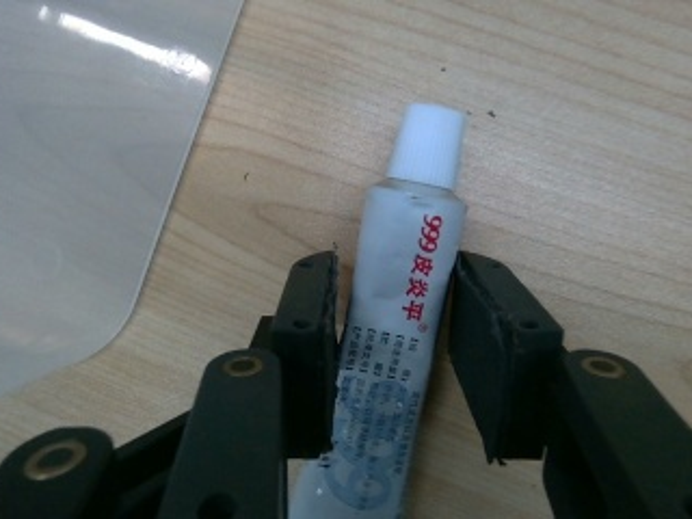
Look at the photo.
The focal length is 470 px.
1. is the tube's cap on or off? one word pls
On
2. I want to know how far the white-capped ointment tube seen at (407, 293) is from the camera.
84 mm
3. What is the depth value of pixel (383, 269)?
85 mm
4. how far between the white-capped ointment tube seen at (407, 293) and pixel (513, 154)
51 mm
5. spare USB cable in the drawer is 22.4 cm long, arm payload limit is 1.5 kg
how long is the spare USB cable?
22.4 cm
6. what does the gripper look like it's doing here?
grasping a small tube
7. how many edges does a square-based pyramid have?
8 edges
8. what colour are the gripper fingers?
The gripper fingers are black.
